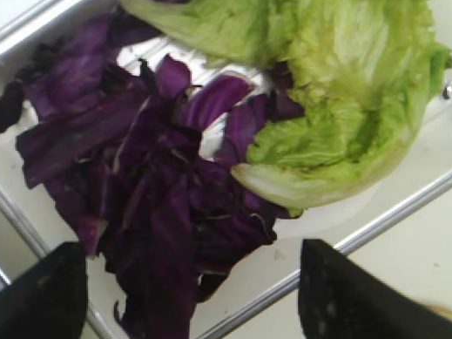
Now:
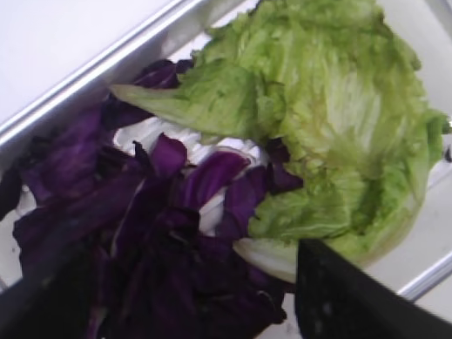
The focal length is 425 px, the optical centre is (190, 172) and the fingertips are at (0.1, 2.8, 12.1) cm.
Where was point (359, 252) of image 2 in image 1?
[351, 179]
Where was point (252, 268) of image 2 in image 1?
[247, 192]
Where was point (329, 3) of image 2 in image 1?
out of view
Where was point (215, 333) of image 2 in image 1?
[208, 250]
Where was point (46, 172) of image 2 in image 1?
[51, 84]
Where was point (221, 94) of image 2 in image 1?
[231, 14]
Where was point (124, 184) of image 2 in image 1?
[128, 101]
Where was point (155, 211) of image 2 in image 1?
[158, 131]
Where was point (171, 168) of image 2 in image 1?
[175, 89]
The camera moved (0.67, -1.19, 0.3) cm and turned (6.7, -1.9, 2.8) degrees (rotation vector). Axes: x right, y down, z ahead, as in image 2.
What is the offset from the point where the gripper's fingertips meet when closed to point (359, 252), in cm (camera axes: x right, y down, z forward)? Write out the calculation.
In image 1: (351, 179)
Lens distortion: small
Corrected for the turn = (351, 179) rotated by (-6.7, 1.9, -2.8) degrees = (370, 221)
Disparity in y = 221 - 252 = -31 px
Pixels from centre = 221 - 172 = 49 px
Depth = (focal length × move down - pixels from centre × move ahead) / disparity = (425 × (-1.19) - 49 × 0.3) / (-31) = (-505.75 - 14.7) / (-31) = -520.45 / (-31) = 16.8 cm
Right of the camera = (x - centre x) × depth / focal length = (359 - 190) × 16.8 / 425 = 6.7 cm
Down from the camera = (y - centre y) × depth / focal length = (252 - 172) × 16.8 / 425 = 3.2 cm
Offset = (right, down, depth) - fingertips = (6.7, 3.2, 16.8) - (0.1, 2.8, 12.1) = (6.6, 0.4, 4.7) cm
Between the fingers? no
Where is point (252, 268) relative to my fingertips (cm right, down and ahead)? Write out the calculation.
In image 1: (247, 192)
Lens distortion: small
Corrected for the turn = (247, 192) rotated by (-6.7, 1.9, -2.8) degrees = (264, 239)
Disparity in y = 239 - 268 = -29 px
Pixels from centre = 239 - 172 = 67 px
Depth = (focal length × move down - pixels from centre × move ahead) / disparity = (425 × (-1.19) - 67 × 0.3) / (-29) = (-505.75 - 20.1) / (-29) = -525.85 / (-29) = 18.1 cm
Right of the camera = (x - centre x) × depth / focal length = (252 - 190) × 18.1 / 425 = 2.6 cm
Down from the camera = (y - centre y) × depth / focal length = (268 - 172) × 18.1 / 425 = 4.1 cm
Offset = (right, down, depth) - fingertips = (2.6, 4.1, 18.1) - (0.1, 2.8, 12.1) = (2.5, 1.3, 6.0) cm
Between the fingers? no
